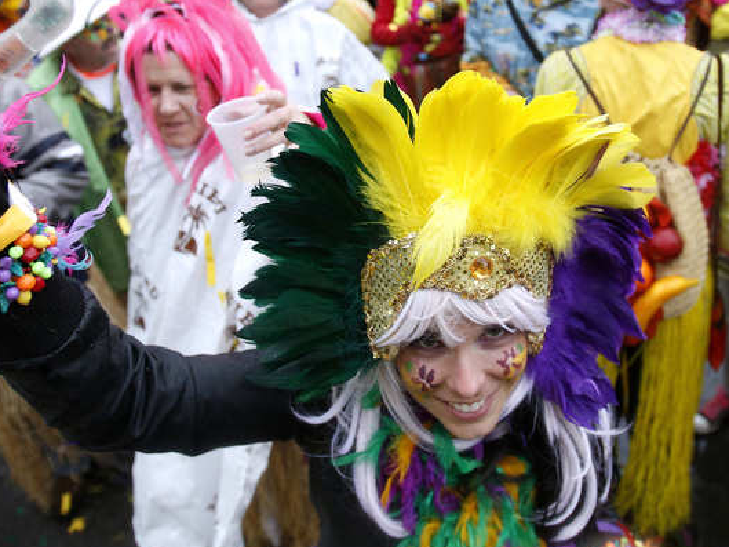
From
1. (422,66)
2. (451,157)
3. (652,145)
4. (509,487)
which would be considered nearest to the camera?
(451,157)

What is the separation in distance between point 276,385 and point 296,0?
2.74 m

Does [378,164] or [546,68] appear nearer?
[378,164]

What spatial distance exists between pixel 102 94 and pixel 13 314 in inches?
95.9

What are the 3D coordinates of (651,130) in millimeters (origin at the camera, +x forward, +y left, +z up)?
(2153, -898, 449)

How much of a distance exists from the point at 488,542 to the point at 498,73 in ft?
8.52

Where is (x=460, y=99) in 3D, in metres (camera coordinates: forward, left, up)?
(1.10, -0.15, 0.27)

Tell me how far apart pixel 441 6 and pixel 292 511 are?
317 centimetres

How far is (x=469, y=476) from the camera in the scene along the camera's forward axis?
1.45m

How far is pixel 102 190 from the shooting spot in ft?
10.5

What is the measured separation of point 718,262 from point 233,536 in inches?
86.5

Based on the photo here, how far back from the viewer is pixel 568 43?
10.9ft

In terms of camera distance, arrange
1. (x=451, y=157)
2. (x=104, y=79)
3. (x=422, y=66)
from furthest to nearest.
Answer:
(x=422, y=66)
(x=104, y=79)
(x=451, y=157)

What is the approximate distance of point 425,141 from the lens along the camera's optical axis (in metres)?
1.17

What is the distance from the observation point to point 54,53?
126 inches

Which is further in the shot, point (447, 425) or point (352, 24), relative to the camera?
point (352, 24)

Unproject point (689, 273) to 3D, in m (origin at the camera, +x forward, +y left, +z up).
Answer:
(2.18, -1.03, 0.00)

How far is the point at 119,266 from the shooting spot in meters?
3.29

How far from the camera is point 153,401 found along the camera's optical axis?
4.25ft

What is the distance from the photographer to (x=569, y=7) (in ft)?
10.9

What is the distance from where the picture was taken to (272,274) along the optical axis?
4.09 ft

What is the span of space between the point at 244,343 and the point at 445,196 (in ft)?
3.70
